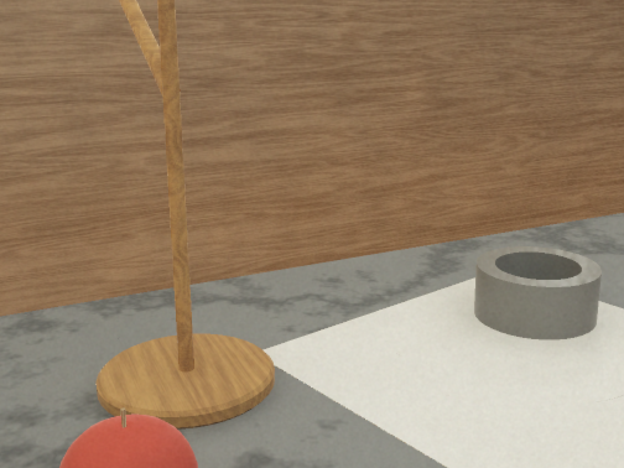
the spot at (185, 357) depth estimate	60.1 centimeters
distance from camera to the spot at (97, 432)	42.4 centimeters
the spot at (227, 369) distance to camera	60.8 centimeters
